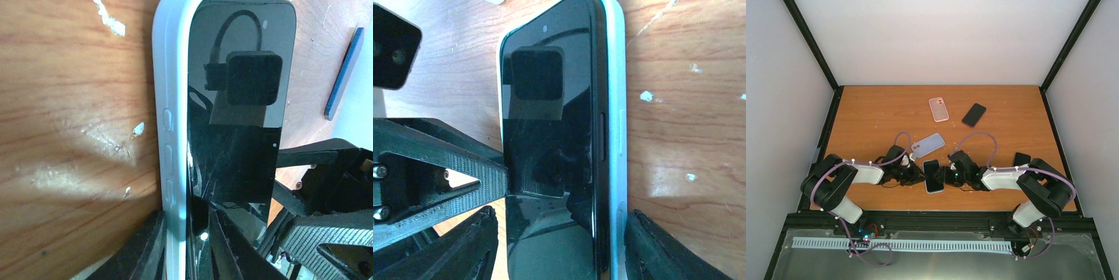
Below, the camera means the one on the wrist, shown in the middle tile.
What's the tool-frame vertical offset between the gripper's line and the phone near 548,146?
Up: 0.022 m
How far must I push the gripper forward so the fingertips line up with the phone near 548,146?
About 0.021 m
